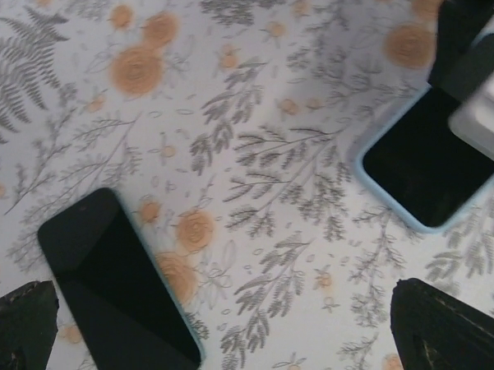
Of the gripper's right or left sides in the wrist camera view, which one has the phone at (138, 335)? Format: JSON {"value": "left"}
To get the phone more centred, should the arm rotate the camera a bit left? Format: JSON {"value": "yes"}
